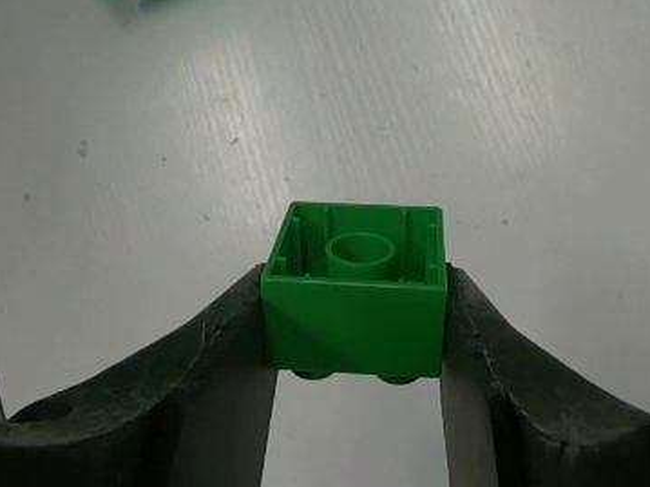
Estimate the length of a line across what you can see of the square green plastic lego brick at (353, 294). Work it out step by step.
Real size ≈ 3.4 cm
Edge pixels: (350, 372), (357, 205)
Apparent size = √((357 − 350)² + (372 − 205)²) = 167 px
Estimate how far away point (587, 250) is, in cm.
34.1
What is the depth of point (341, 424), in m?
0.351
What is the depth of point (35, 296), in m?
0.376
